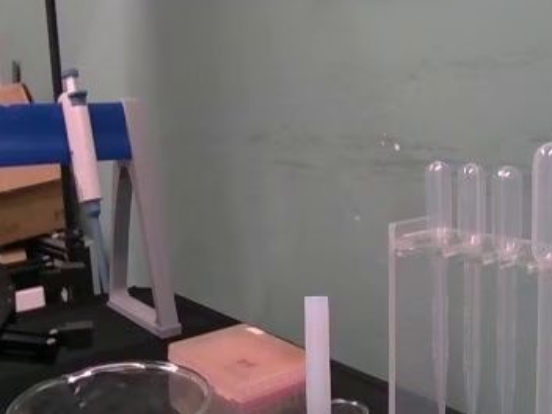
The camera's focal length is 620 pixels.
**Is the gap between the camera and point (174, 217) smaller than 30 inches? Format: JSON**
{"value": false}

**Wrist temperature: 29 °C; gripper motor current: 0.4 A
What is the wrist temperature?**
The wrist temperature is 29 °C.

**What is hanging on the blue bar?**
A white and blue pipette is hanging on the blue bar.

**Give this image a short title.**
Lab equipment on a black table

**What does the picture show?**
A pipette on a blue and grey stand, a round glass dish, a pinkish-orange box, a white upright strip and a clear rack of upside-down test tubes sit on a black surface by a grey-green wall.

